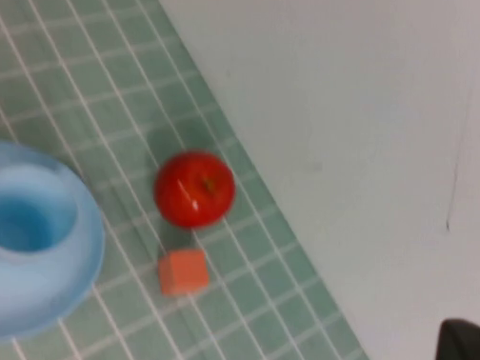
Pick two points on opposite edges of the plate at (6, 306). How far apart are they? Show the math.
Physical size ≈ 17.3 cm
Edges: (26, 148), (26, 333)
Size in pixels = 333 - 148 = 185 px
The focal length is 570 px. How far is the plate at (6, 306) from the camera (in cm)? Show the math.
Depth = focal length · physical size / size in pixels = 570 · 17.3 / 185 = 53.3 cm
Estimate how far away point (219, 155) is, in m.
0.674
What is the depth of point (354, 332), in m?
0.672
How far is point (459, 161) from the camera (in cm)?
47.1
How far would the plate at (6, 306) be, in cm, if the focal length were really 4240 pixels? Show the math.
Depth = focal length · physical size / size in pixels = 4240 · 17.3 / 185 = 396.5 cm
